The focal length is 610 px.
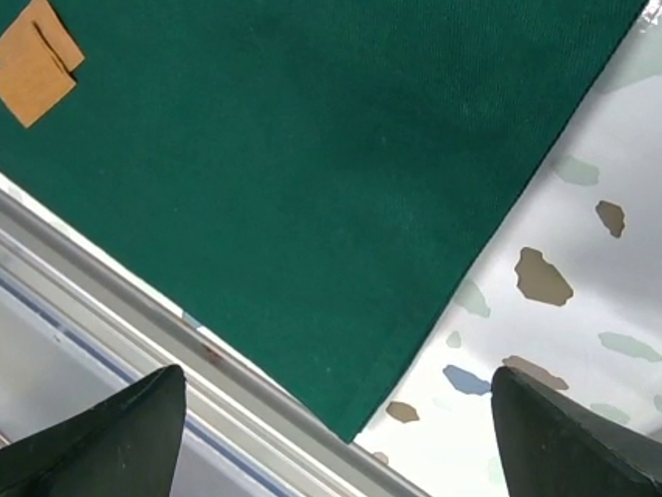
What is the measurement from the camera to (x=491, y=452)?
225 millimetres

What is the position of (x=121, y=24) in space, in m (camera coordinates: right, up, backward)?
(-0.067, 0.072, -0.205)

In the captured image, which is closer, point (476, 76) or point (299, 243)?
point (476, 76)

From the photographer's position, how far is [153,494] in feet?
0.392

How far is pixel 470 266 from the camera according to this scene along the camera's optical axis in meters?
0.176

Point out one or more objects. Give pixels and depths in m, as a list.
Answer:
- brown tag (33, 61): 0.245 m

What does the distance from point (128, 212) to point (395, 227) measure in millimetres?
137

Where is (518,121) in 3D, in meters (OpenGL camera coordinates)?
(0.043, 0.029, -0.143)

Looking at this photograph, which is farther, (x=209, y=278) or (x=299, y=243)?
(x=209, y=278)

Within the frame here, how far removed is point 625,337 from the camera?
6.44 inches

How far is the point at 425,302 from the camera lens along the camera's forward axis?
0.638 ft

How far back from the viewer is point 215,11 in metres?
0.179

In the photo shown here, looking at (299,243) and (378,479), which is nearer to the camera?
(299,243)

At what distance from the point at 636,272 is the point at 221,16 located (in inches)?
5.18

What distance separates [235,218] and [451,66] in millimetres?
108

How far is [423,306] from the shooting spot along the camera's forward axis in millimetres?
196

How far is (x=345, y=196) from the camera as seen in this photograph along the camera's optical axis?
7.46 inches

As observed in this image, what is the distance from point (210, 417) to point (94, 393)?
133 mm
